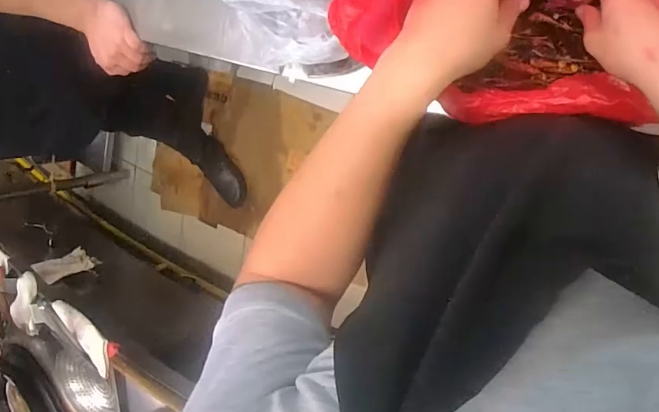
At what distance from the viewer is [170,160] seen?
160.9cm

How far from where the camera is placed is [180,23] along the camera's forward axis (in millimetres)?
642

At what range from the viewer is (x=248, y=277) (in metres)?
0.364

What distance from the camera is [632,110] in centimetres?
33.2

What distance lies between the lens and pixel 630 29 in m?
0.281

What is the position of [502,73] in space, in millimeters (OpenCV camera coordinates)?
(156, -123, 401)

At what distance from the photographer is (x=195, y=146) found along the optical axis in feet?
4.895

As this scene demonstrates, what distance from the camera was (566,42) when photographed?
38.1 cm

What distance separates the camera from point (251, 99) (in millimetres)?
1516

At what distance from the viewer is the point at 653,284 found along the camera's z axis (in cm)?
21.6
